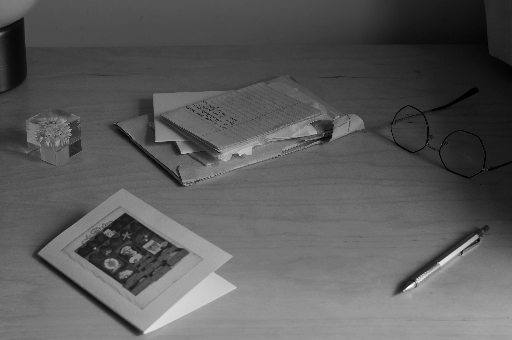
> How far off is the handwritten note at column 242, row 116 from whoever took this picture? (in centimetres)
82.9 centimetres
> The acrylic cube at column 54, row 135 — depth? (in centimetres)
77.9 centimetres
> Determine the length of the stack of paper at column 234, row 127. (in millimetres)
235 millimetres
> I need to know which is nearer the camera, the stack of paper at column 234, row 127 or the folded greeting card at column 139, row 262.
the folded greeting card
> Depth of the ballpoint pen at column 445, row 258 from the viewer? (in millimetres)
699 millimetres
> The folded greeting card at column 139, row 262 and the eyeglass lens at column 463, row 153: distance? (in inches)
14.4 inches
